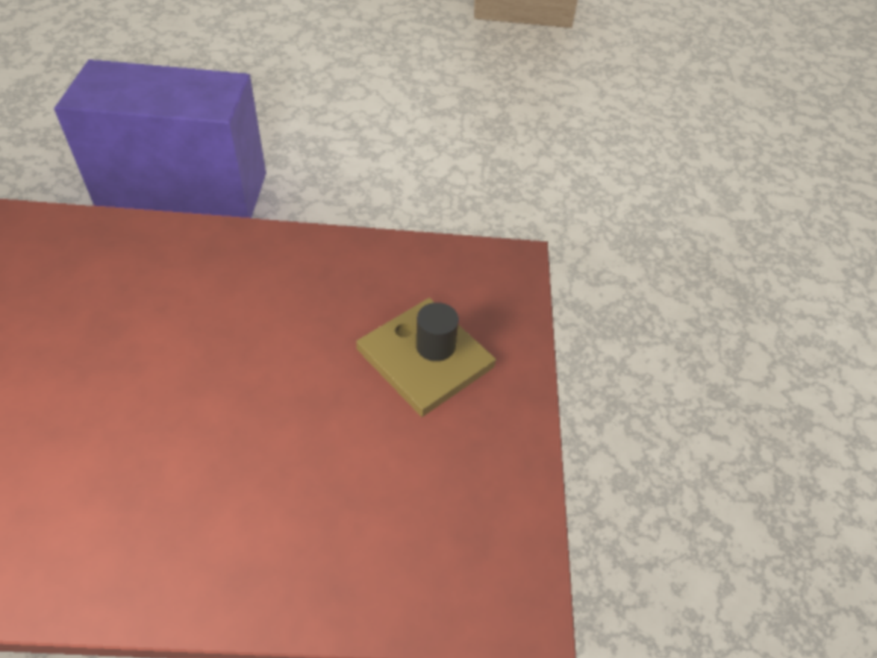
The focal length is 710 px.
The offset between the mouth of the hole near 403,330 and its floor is 1.0 centimetres.
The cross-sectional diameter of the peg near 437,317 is 5.0 centimetres.
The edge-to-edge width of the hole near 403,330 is 2.3 centimetres.
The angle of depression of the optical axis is 51 degrees.
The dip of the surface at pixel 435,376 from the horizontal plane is 0 degrees.
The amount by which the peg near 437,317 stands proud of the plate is 5.3 centimetres.
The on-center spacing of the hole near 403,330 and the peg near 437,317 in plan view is 4.6 centimetres.
